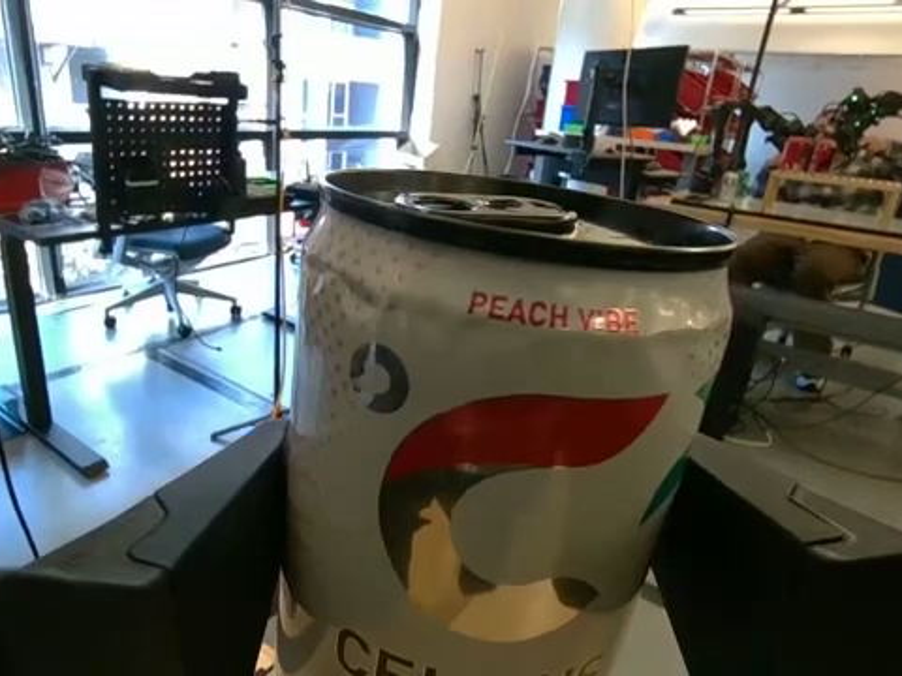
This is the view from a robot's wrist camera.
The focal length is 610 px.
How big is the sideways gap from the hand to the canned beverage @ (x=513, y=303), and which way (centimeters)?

0.3 cm right

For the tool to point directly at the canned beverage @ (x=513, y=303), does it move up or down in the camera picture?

up

